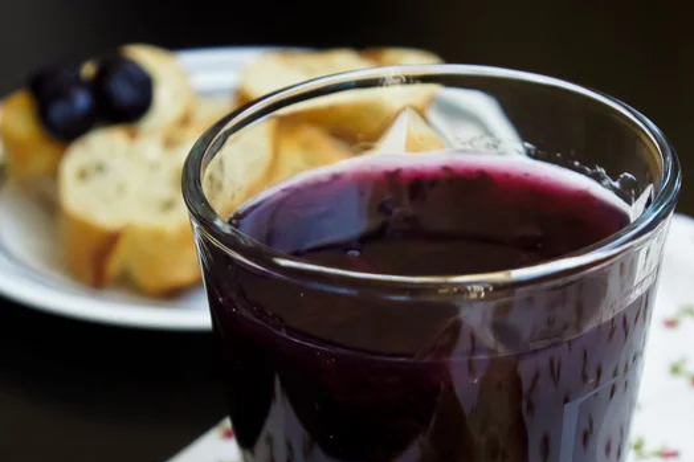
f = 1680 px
I'd like the real length of the glass rim @ <420, 282>, please. 7 centimeters.
The glass rim @ <420, 282> or the slice of bread @ <141, 205>: which one is nearer the camera? The glass rim.
To pick up the slice of bread @ <141, 205>, how wide is it across? 6 centimeters.
Any idea how far the blueberry @ <122, 89> is from the slice of bread @ <141, 205>? 4 centimeters.
Is the blueberry @ <122, 89> more than 3.7 centimeters in width? No.
